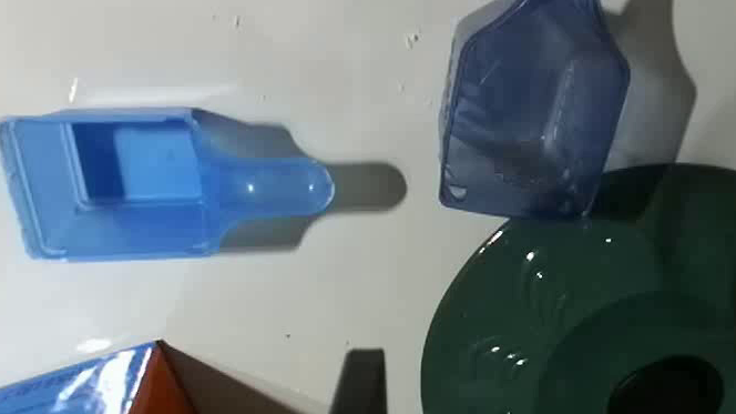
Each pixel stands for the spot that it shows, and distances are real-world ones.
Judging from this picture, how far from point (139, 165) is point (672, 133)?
253 millimetres

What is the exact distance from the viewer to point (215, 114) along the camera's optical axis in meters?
0.385

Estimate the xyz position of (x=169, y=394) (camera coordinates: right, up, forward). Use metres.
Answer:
(-0.099, -0.095, 0.416)

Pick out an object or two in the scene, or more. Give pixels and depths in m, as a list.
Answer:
- deeper bright-blue scoop (118, 184): 0.398 m

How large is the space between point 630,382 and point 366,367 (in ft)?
1.077

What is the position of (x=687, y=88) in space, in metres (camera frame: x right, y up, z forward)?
(0.152, 0.056, 0.378)

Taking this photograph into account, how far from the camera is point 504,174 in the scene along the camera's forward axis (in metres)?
0.356

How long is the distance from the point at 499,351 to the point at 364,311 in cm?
7.6

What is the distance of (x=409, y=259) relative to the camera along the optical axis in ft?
1.347

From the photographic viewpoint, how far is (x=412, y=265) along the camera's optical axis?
0.412 m

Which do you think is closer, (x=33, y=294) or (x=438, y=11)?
(x=438, y=11)

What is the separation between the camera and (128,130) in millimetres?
388

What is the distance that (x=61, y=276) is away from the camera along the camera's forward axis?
415 millimetres

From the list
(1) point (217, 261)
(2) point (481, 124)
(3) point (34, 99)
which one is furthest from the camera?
(1) point (217, 261)

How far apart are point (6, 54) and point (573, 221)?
0.874 ft

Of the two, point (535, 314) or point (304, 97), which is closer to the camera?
point (304, 97)

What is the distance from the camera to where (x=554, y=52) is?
0.350 metres

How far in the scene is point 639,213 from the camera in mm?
396
